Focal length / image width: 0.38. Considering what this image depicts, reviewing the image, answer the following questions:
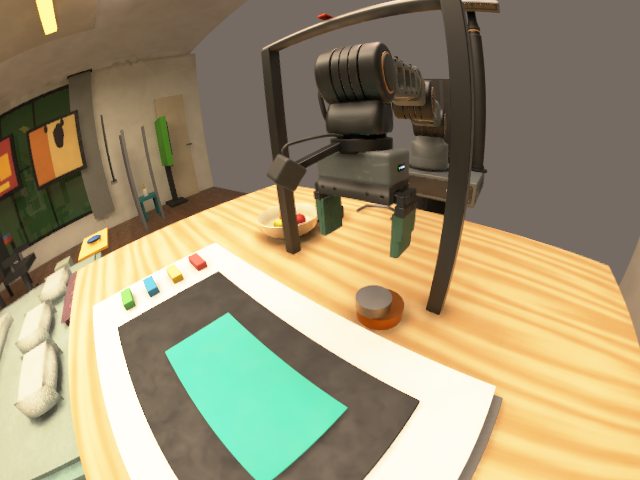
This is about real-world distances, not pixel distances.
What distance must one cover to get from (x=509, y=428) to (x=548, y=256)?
495mm

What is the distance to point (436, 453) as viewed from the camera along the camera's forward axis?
14.8cm

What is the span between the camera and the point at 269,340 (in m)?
0.300

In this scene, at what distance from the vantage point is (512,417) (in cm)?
16.8

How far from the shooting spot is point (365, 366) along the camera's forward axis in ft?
0.846

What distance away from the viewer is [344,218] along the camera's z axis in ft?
2.371

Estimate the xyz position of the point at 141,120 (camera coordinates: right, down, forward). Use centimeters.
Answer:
(-339.2, -227.1, 333.1)

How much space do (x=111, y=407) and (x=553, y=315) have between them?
2.340ft

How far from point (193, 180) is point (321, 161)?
5.125 metres

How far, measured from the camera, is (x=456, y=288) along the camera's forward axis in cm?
39.7

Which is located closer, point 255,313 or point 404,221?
point 404,221

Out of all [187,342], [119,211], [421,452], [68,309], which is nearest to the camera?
[421,452]

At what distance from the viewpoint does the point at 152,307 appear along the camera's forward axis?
36.0cm

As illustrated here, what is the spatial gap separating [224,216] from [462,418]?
0.870 meters

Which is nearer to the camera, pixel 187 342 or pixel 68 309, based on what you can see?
pixel 187 342

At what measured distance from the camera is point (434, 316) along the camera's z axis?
0.347 m

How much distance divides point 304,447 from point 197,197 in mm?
4902

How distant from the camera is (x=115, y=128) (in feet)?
9.799

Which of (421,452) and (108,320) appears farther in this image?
(108,320)

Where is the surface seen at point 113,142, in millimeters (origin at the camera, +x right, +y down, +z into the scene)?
(-3791, -1790, 3048)

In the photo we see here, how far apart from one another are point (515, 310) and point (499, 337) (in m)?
0.082

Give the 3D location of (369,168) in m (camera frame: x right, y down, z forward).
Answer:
(0.049, -0.071, 0.230)

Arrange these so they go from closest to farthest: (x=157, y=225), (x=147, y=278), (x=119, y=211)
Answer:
(x=147, y=278)
(x=157, y=225)
(x=119, y=211)
